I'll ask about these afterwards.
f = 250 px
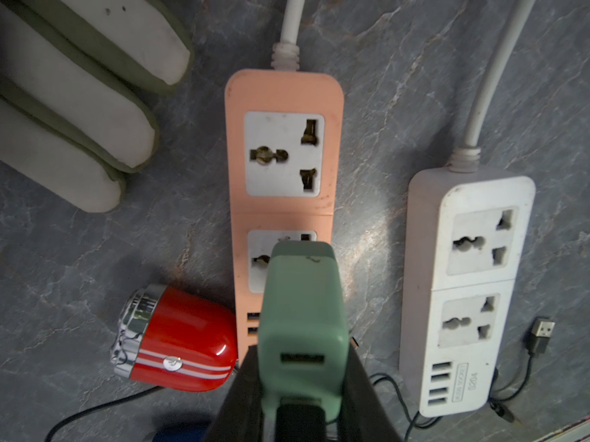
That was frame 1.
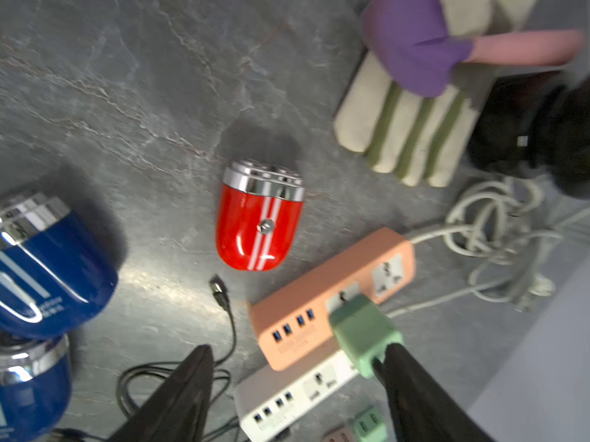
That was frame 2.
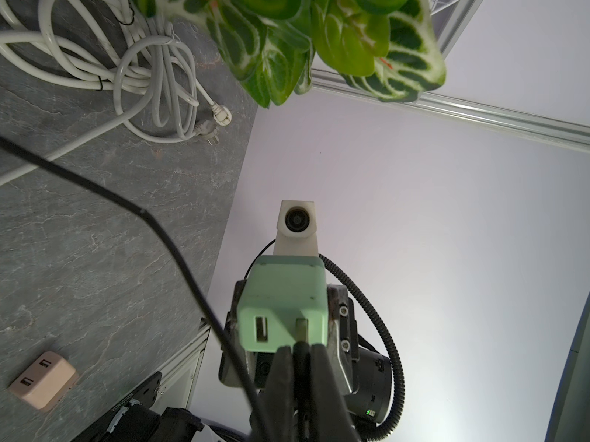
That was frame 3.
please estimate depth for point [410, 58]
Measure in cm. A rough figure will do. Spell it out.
Ten centimetres.

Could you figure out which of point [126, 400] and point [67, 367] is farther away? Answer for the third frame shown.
Point [126, 400].

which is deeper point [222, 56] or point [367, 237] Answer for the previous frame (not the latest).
Point [367, 237].

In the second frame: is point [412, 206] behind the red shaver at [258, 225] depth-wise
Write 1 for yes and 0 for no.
1

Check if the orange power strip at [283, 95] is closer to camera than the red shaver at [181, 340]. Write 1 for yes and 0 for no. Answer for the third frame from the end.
1

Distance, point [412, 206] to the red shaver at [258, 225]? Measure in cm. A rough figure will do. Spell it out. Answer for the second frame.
Eighteen centimetres.

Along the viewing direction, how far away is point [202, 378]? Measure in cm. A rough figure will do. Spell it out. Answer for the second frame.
Nine centimetres.

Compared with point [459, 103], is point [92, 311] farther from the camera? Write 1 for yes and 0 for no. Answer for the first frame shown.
1

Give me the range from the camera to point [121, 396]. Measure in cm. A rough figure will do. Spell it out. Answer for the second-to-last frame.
Nineteen centimetres.

